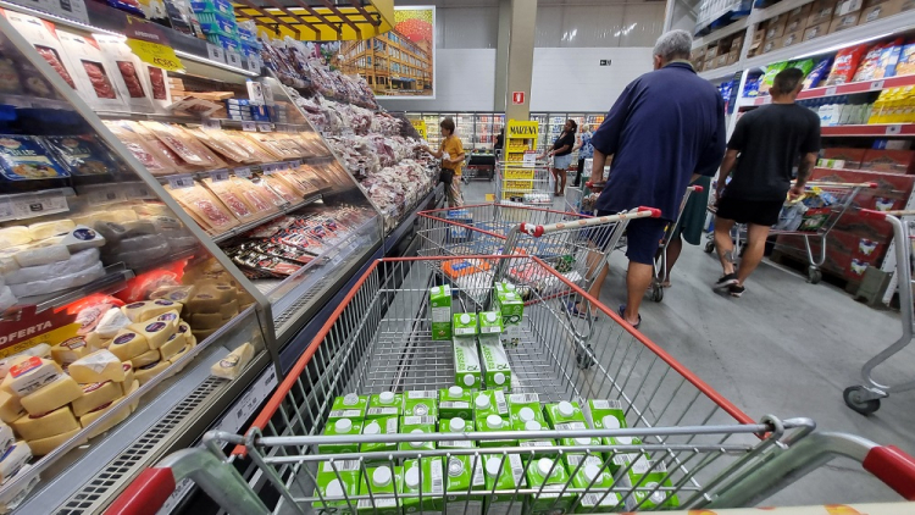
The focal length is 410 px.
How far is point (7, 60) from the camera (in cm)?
75.1
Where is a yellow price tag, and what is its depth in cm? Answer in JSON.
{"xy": [156, 55], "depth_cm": 105.7}
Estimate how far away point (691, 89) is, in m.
1.509
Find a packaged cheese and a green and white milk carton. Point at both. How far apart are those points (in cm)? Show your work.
Packaged cheese: at (45, 424), depth ≈ 65.9 cm
Green and white milk carton: at (569, 422), depth ≈ 75.3 cm
Gap across the image ≈ 87.0 cm
Depth gap = 75.3 − 65.9 = 9.4 cm
Distance = √(gap across the image² + depth gap²) = √(87.0² + 9.4²) = 87.5 cm
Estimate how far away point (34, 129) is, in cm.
86.2
